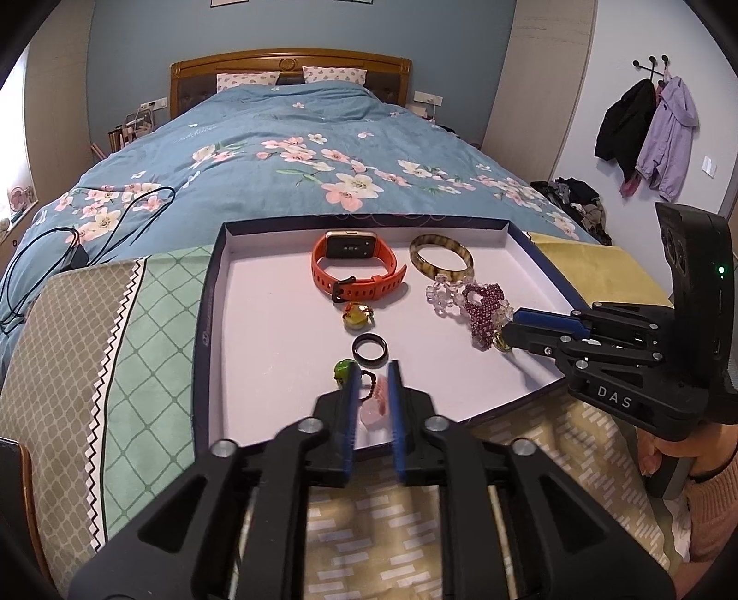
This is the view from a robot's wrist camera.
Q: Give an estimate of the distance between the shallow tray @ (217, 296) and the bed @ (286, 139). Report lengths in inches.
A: approximately 25.3 in
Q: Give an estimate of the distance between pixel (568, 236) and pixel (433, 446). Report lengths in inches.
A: approximately 30.2 in
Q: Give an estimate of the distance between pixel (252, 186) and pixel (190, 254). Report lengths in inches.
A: approximately 10.0 in
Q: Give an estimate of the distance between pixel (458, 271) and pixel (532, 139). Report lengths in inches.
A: approximately 86.6 in
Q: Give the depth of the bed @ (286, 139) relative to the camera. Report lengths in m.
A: approximately 0.648 m
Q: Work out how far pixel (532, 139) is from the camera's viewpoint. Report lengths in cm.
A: approximately 167.7 cm
